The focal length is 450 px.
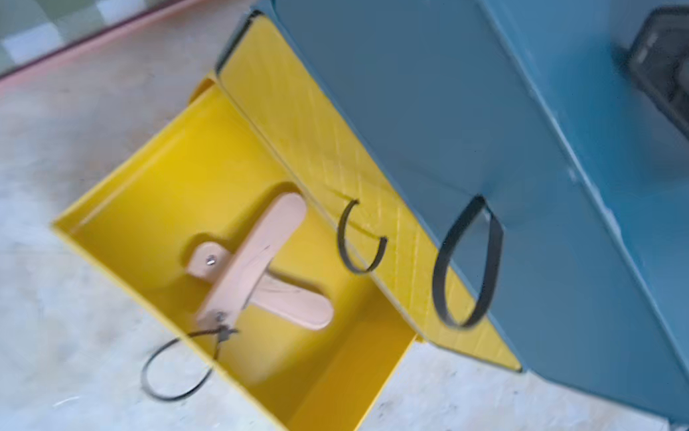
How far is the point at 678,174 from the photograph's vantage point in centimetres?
13.3

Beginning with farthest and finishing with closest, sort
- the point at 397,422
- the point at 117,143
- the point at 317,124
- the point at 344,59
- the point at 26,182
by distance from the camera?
the point at 397,422, the point at 117,143, the point at 26,182, the point at 317,124, the point at 344,59

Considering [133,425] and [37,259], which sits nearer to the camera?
[37,259]

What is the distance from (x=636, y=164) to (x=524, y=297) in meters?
0.060

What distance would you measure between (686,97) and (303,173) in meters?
0.153

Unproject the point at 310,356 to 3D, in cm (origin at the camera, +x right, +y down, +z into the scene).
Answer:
(-2.3, 9.1, 31.5)

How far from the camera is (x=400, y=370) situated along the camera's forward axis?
1.169 ft

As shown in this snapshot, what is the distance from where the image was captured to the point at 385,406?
0.348 m

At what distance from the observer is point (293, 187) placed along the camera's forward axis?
30.6 centimetres

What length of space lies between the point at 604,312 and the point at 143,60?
26.2 centimetres

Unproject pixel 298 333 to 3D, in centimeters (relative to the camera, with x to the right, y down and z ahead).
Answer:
(-3.1, 7.6, 31.1)

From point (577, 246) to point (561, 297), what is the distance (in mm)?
28

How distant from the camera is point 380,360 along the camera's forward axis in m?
0.285

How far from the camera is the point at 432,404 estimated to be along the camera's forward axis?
0.372 m

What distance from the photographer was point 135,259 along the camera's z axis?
0.260m

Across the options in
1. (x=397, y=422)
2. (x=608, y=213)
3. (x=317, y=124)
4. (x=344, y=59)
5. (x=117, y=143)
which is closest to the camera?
(x=608, y=213)

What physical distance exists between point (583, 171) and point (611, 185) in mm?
11

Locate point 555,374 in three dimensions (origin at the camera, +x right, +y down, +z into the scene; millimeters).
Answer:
(87, 61, 186)

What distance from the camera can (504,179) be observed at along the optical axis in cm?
12.7

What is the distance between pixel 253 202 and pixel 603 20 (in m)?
0.223

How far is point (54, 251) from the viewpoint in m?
0.241

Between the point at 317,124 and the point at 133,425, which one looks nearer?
the point at 317,124
